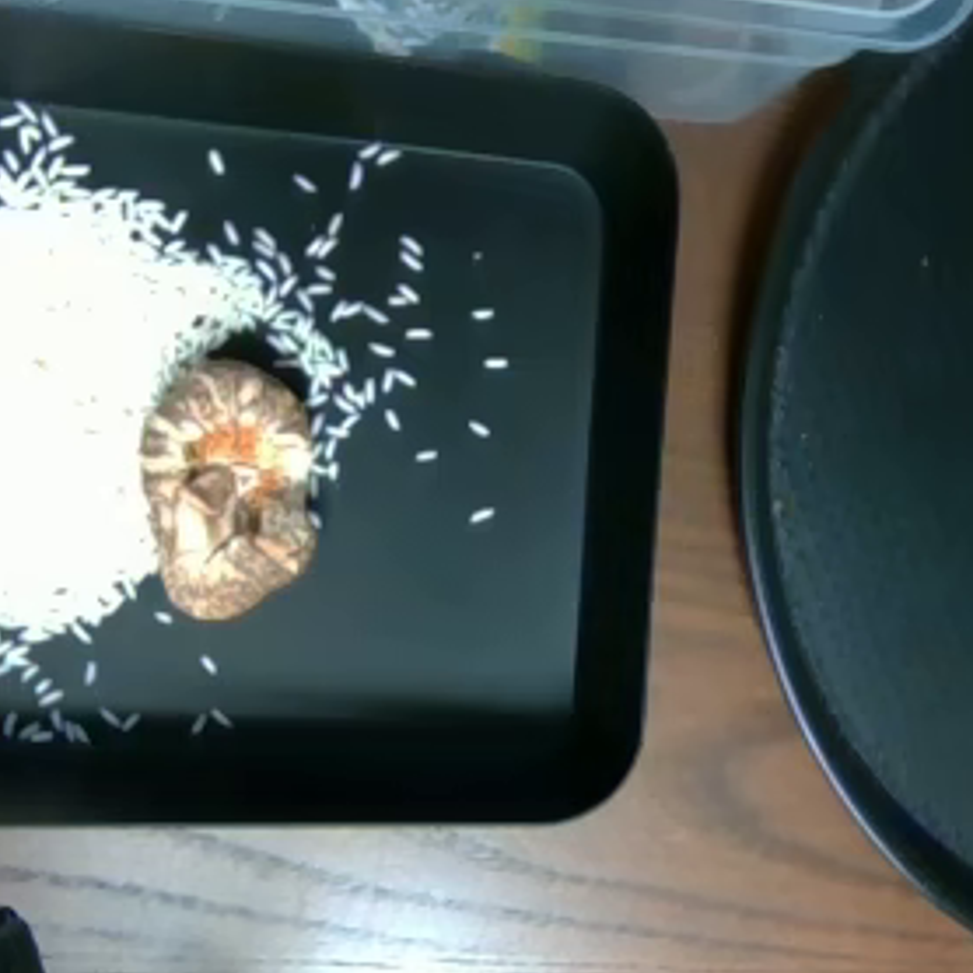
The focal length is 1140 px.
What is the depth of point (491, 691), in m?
0.327
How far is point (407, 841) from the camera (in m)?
0.326
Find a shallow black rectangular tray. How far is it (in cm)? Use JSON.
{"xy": [435, 677], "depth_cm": 32.3}
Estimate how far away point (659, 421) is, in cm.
31.0
